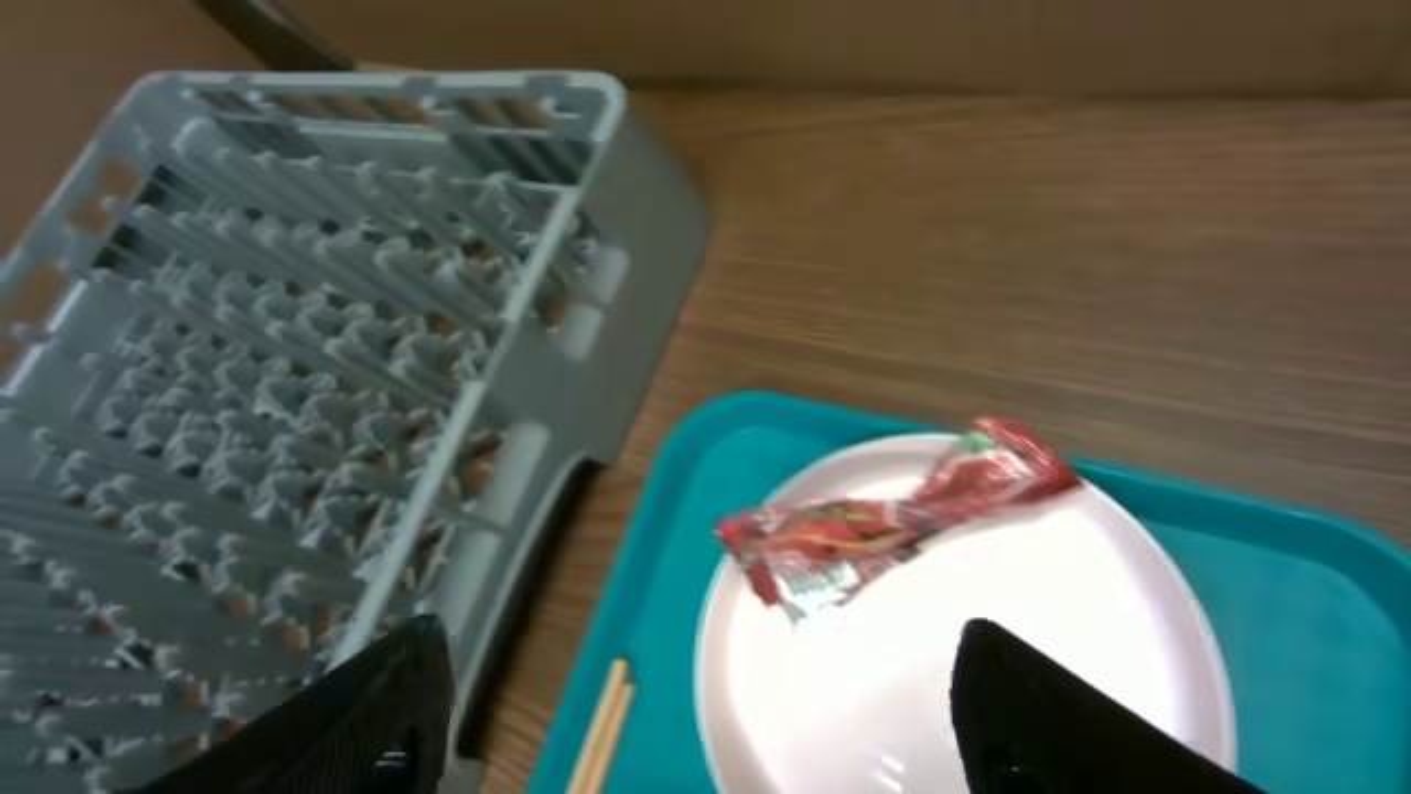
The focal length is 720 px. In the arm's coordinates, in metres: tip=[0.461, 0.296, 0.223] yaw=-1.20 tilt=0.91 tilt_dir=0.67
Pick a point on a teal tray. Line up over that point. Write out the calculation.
Teal tray: pixel (1301, 581)
Going straight down, the gripper lands at: (897, 701)
Error right in the image ≈ 0.143 m
Error up in the image ≈ 0.039 m
Image right, in the arm's axes = (cos(yaw), sin(yaw)) = (cos(-1.20), sin(-1.20)) = (0.362, -0.932)
Image up, in the arm's axes = (-sin(yaw), cos(yaw)) = (0.932, 0.362)
Move = error right · image right + error up · image up = 0.143 · (0.362, -0.932) + 0.039 · (0.932, 0.362) = (0.088, -0.119) m
New position = tip + move = (0.461, 0.296) + (0.088, -0.119) = (0.549, 0.177) m
Length of the move = √(0.088² + (-0.119)²) = 0.148 m
Already lined up (within 0.02 m)? 0.148 ≥ 0.02, so no
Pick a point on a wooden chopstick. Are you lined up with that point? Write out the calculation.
Wooden chopstick: pixel (614, 702)
Going straight down, the gripper lands at: (897, 701)
Error right in the image ≈ -0.125 m
Error up in the image ≈ 0.000 m
Image right, in the arm's axes = (cos(yaw), sin(yaw)) = (cos(-1.20), sin(-1.20)) = (0.362, -0.932)
Image up, in the arm's axes = (-sin(yaw), cos(yaw)) = (0.932, 0.362)
Move = error right · image right + error up · image up = -0.125 · (0.362, -0.932) + 0.000 · (0.932, 0.362) = (-0.045, 0.117) m
New position = tip + move = (0.461, 0.296) + (-0.045, 0.117) = (0.416, 0.413) m
Length of the move = √((-0.045)² + 0.117²) = 0.125 m
Lined up (within 0.02 m)? 0.125 ≥ 0.02, so no
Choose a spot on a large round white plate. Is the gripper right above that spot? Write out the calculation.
Large round white plate: pixel (821, 691)
Going straight down, the gripper lands at: (897, 701)
Error right in the image ≈ -0.030 m
Error up in the image ≈ 0.004 m
Image right, in the arm's axes = (cos(yaw), sin(yaw)) = (cos(-1.20), sin(-1.20)) = (0.362, -0.932)
Image up, in the arm's axes = (-sin(yaw), cos(yaw)) = (0.932, 0.362)
Move = error right · image right + error up · image up = -0.030 · (0.362, -0.932) + 0.004 · (0.932, 0.362) = (-0.007, 0.029) m
New position = tip + move = (0.461, 0.296) + (-0.007, 0.029) = (0.454, 0.325) m
Length of the move = √((-0.007)² + 0.029²) = 0.030 m
Lined up (within 0.02 m)? 0.030 ≥ 0.02, so no
